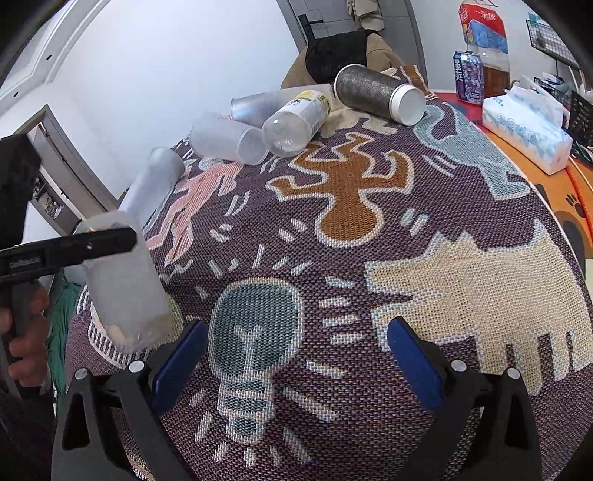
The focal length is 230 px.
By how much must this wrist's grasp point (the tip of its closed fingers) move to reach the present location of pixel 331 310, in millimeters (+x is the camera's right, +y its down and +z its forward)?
(22, 1, 17)

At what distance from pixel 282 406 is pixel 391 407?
6.5 centimetres

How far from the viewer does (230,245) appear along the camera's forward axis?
0.22 metres

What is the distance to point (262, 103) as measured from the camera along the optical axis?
1.153 feet

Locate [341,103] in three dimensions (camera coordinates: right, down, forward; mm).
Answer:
(82, -275, 345)

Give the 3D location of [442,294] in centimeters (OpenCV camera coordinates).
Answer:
(9.3, 2.6, 12.2)

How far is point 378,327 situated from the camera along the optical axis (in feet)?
0.42

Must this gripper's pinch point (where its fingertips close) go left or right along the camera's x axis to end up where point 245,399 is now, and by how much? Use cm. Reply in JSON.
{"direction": "left", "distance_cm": 3.4}

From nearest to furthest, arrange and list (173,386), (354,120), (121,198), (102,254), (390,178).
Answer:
(173,386)
(102,254)
(390,178)
(354,120)
(121,198)

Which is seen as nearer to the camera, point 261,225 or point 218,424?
point 218,424

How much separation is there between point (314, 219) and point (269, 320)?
96 mm

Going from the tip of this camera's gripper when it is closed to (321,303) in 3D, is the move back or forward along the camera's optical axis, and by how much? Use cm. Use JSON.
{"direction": "forward", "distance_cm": 2.2}

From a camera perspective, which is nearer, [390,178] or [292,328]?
[292,328]

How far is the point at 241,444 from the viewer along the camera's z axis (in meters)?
0.10

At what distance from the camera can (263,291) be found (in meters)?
0.17

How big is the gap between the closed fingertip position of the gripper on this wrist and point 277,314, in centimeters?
3.2

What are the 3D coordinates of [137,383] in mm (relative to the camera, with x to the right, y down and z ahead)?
(-56, 46, 55)

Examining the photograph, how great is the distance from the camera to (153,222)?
32.4 centimetres

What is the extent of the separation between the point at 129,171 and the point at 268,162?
8.551 ft

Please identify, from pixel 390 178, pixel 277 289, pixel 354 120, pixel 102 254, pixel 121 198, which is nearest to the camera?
pixel 102 254

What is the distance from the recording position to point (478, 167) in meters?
0.17

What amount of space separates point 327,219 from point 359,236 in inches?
1.40

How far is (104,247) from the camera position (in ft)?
0.36

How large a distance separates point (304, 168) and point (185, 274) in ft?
0.59

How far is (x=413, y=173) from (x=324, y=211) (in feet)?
0.33

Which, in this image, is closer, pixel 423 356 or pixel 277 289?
pixel 423 356

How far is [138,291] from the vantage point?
0.14 metres
